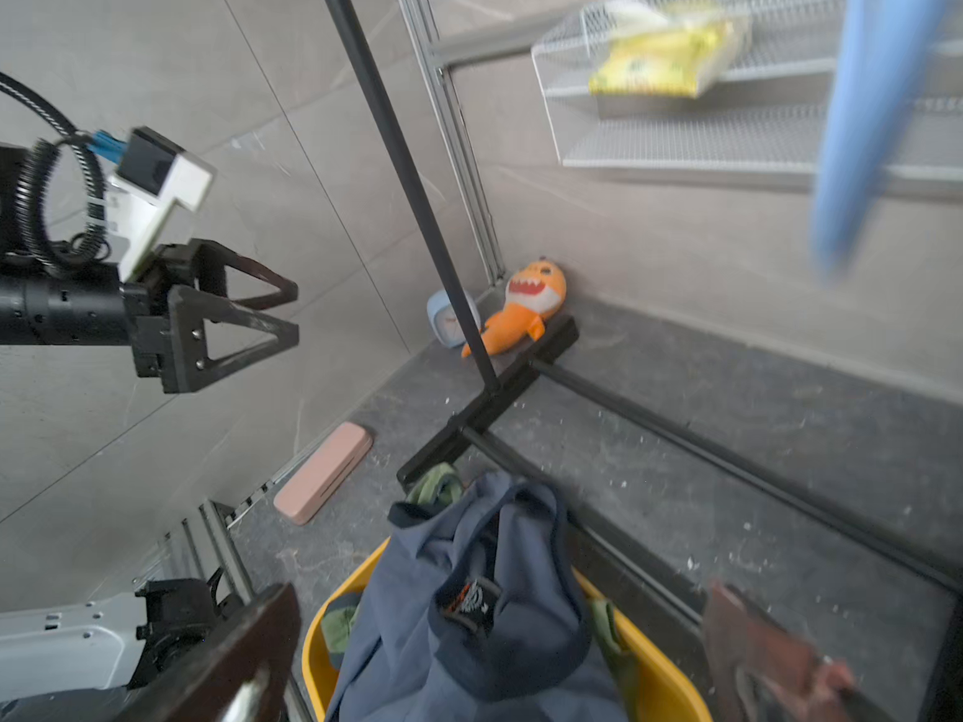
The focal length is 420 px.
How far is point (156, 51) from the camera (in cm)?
52.5
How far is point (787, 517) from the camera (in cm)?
45.1
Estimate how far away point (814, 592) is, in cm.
40.1
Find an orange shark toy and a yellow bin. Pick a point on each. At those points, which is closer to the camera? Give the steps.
Orange shark toy: at (535, 295), depth: about 74.7 cm
Yellow bin: at (671, 709), depth: about 34.4 cm
Comparison: 34.4 < 74.7
Closer: yellow bin
